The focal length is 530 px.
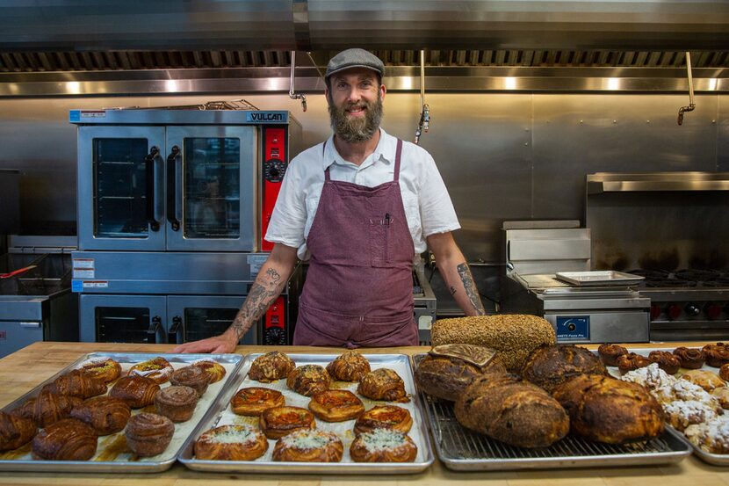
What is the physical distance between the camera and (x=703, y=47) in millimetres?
1940

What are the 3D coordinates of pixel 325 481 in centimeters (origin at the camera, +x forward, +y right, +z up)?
(111, -8, -50)

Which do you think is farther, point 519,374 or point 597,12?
point 597,12

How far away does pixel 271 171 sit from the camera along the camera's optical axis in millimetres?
3684

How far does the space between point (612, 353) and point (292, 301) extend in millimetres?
2472

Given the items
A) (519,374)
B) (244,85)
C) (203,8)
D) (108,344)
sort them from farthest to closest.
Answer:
1. (244,85)
2. (108,344)
3. (203,8)
4. (519,374)

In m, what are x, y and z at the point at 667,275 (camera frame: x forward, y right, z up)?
(4.11, 2.36, -0.25)

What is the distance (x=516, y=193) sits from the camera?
459 centimetres

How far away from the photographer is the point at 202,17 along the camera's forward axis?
179cm

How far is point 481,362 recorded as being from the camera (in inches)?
54.3

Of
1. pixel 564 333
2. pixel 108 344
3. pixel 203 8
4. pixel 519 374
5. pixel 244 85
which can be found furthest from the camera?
pixel 244 85

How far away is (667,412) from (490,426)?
0.50m

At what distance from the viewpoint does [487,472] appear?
3.76ft

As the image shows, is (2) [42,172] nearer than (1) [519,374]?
No

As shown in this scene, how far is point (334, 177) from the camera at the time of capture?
2.50 meters

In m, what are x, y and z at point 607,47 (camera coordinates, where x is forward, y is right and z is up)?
(1.92, 0.88, 0.71)

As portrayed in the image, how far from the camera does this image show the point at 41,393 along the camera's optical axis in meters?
1.43

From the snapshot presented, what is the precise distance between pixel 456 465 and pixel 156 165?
3189mm

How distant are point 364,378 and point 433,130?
3391 millimetres

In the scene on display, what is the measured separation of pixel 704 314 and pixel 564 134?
182cm

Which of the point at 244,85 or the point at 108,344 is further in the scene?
the point at 244,85

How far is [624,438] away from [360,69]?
1.78 meters

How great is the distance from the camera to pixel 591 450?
3.80ft
